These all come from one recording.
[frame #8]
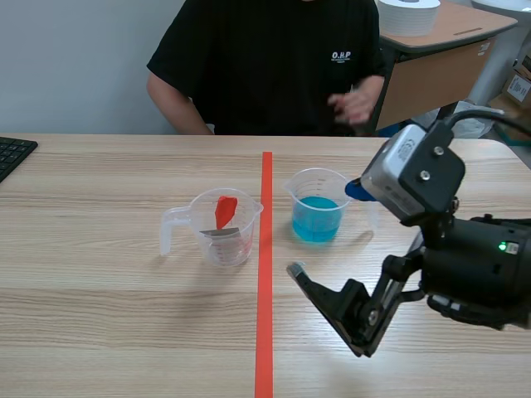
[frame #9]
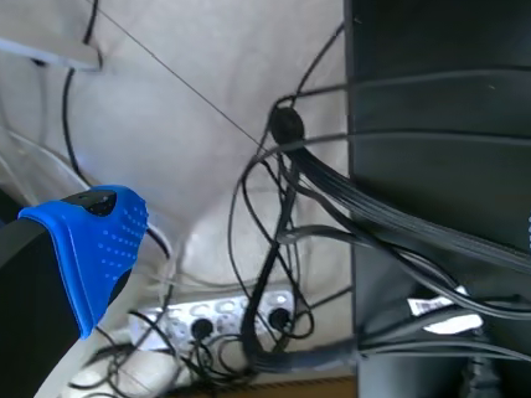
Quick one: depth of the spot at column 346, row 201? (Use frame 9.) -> 0.299m
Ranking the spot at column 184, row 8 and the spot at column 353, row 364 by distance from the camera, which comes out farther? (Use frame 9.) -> the spot at column 184, row 8
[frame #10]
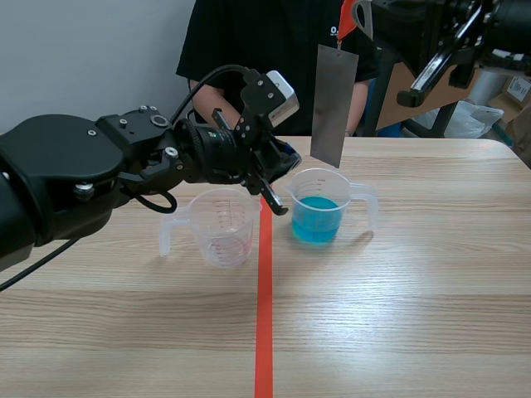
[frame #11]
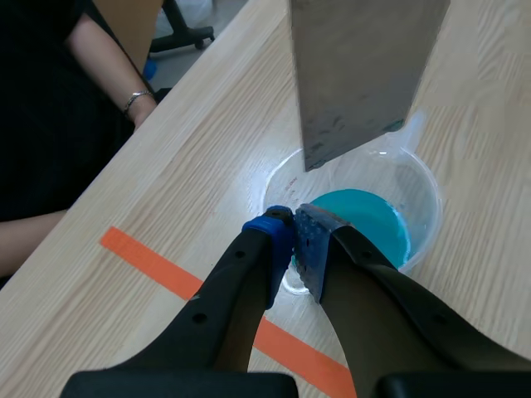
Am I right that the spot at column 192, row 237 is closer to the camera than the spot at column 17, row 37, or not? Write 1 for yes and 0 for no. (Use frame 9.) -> 0
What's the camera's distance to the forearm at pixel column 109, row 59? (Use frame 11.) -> 0.572m
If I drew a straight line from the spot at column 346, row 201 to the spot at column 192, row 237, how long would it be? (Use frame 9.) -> 0.568m
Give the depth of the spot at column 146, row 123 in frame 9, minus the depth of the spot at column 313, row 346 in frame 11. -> 0.583m
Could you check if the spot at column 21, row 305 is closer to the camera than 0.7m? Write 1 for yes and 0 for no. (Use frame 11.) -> 1
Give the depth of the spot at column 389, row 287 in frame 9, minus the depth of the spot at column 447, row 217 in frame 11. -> 0.075m
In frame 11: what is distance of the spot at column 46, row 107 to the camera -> 0.461m
